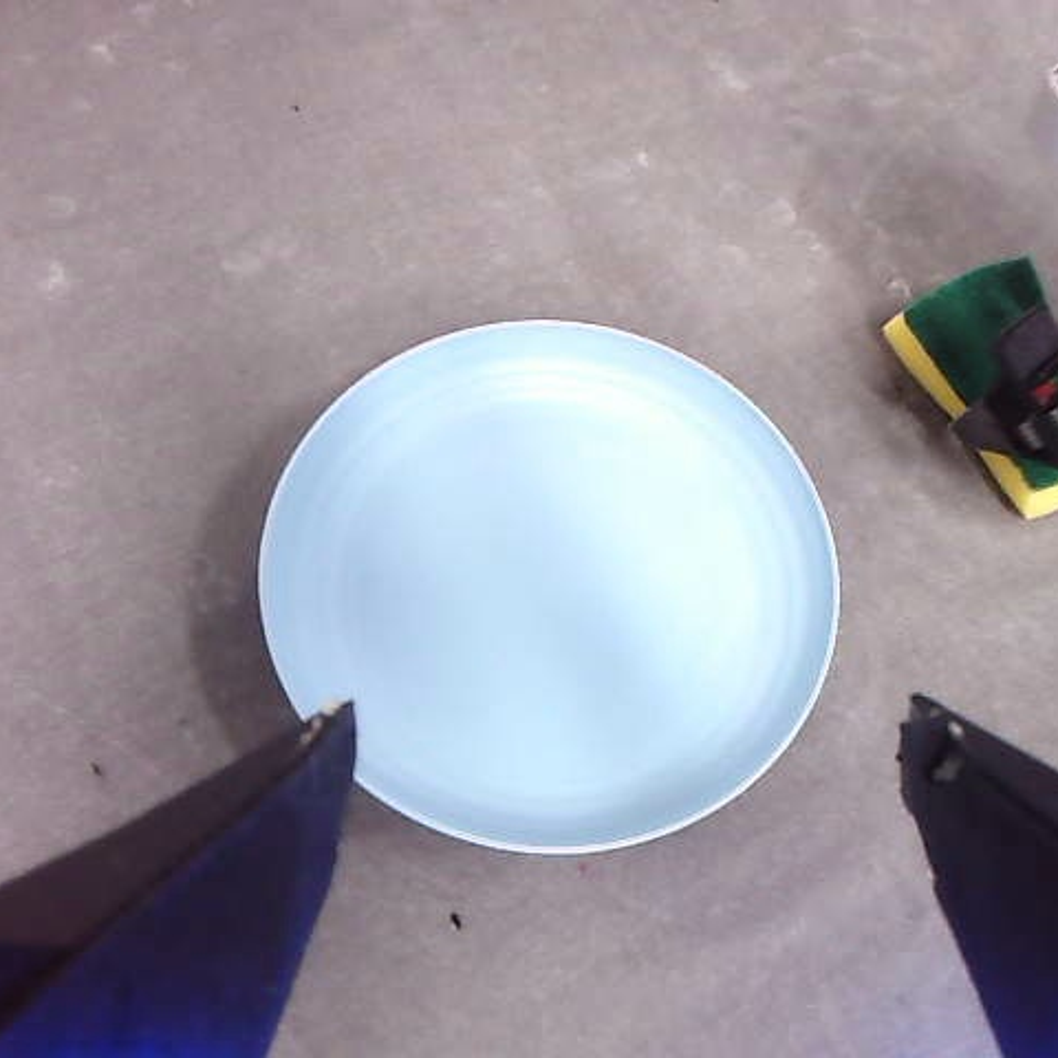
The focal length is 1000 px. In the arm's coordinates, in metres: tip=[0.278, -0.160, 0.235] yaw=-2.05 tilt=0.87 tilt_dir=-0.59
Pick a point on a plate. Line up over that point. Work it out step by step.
Plate: at (549, 583)
Going straight down, the gripper lands at: (540, 964)
Error right in the image ≈ -0.002 m
Error up in the image ≈ 0.128 m
Image right, in the arm's axes = (cos(yaw), sin(yaw)) = (cos(-2.05), sin(-2.05)) = (-0.461, -0.887)
Image up, in the arm's axes = (-sin(yaw), cos(yaw)) = (0.887, -0.461)
Move = error right · image right + error up · image up = -0.002 · (-0.461, -0.887) + 0.128 · (0.887, -0.461) = (0.114, -0.057) m
Target = tip + move = (0.278, -0.160) + (0.114, -0.057) = (0.392, -0.217) m
Distance to move = √(0.114² + (-0.057)²) = 0.127 m
Lined up already (within 0.02 m)? 0.127 ≥ 0.02, so no
